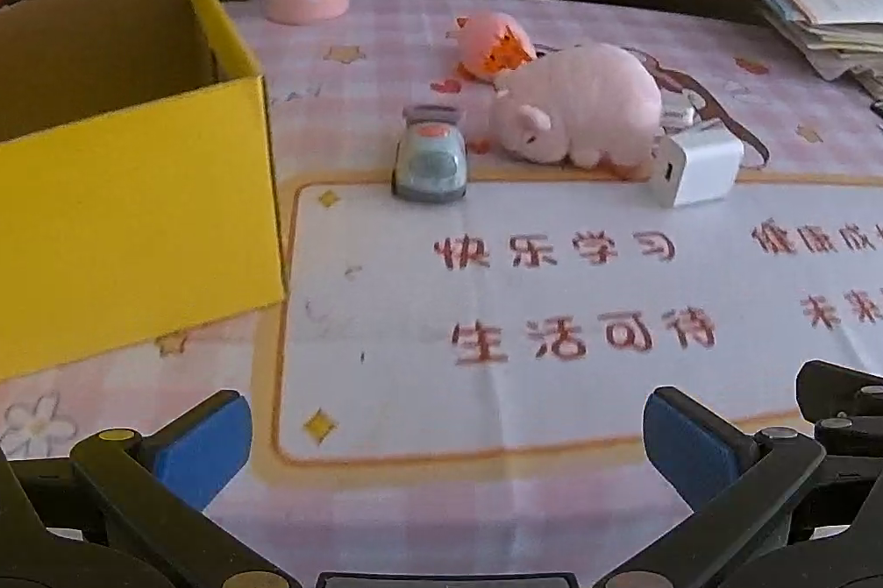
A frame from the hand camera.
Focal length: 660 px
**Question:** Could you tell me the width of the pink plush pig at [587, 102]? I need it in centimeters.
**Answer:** 10.5 cm

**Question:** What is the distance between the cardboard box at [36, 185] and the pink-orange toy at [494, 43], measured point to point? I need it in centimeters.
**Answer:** 35.2 cm

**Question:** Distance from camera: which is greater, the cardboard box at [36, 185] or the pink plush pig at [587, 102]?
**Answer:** the pink plush pig

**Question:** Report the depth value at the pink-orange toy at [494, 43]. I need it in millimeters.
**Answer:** 479 mm

